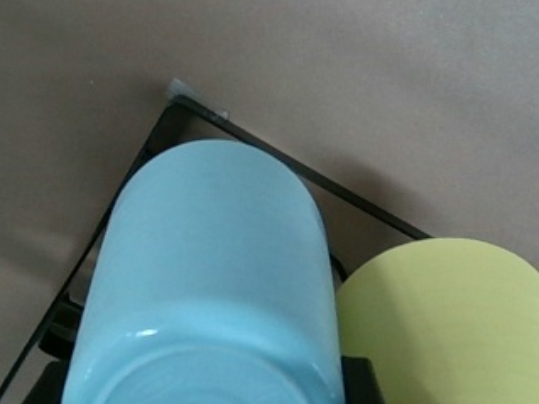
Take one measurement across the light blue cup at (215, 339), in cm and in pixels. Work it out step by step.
Actual size ≈ 5.3 cm
Edge pixels: (78, 339), (337, 339)
Apparent size = 337 - 78 = 259 px
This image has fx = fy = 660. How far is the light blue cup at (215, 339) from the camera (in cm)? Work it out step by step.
Depth = focal length * actual size / apparent size = 660 * 5.3 / 259 = 13.5 cm
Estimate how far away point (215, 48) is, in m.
0.265
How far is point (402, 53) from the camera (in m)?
0.266
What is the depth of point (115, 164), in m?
0.279
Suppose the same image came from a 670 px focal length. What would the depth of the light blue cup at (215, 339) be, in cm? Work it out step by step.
Depth = focal length * actual size / apparent size = 670 * 5.3 / 259 = 13.7 cm
